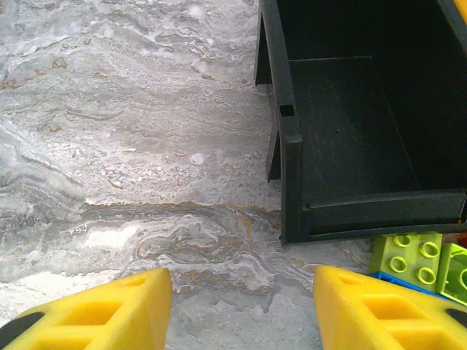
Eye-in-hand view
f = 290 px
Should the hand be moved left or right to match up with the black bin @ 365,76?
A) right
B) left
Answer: A
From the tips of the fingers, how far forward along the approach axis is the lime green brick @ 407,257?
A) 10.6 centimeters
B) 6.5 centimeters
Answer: B
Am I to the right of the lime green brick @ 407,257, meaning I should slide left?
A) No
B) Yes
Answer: A
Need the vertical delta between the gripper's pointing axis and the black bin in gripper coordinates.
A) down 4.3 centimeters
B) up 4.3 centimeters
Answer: B
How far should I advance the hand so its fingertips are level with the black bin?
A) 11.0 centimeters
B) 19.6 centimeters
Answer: B
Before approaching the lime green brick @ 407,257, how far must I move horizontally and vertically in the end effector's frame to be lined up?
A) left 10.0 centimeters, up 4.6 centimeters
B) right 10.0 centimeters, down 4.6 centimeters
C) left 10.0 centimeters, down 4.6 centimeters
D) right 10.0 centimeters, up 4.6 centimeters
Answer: B
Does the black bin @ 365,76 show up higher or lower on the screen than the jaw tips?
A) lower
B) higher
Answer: B
